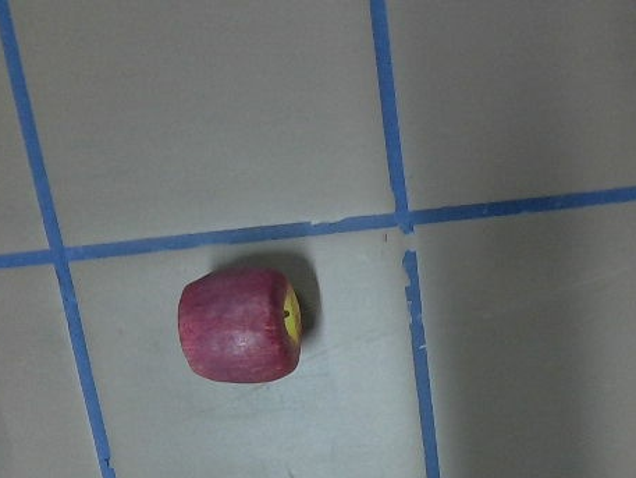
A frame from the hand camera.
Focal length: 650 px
the red apple near (x=240, y=312) grasp width (millimeters):
75
the red apple near (x=240, y=312) camera distance (millimeters):
385
